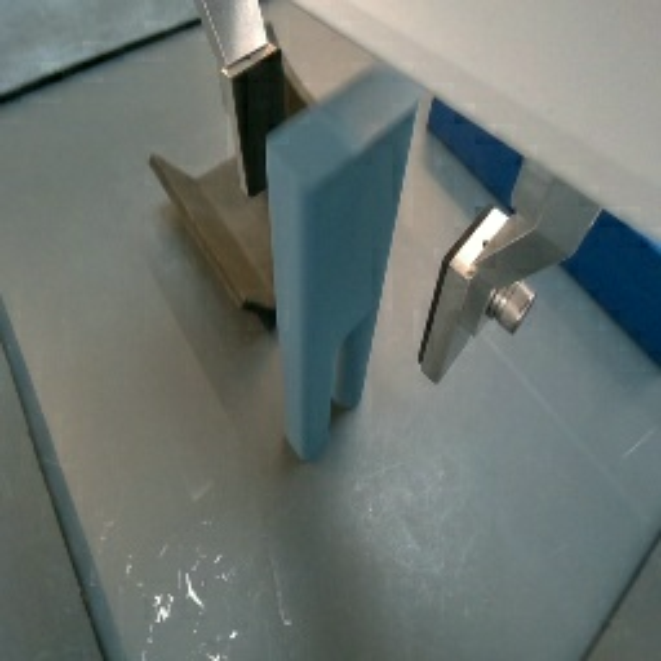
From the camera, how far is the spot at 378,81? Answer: Looks like 12.5 centimetres.
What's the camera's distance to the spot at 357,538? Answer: Approximately 21.2 centimetres.
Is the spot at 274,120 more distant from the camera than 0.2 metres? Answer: no
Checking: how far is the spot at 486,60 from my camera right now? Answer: Somewhere near 7.1 centimetres.
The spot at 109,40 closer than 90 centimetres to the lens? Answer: yes
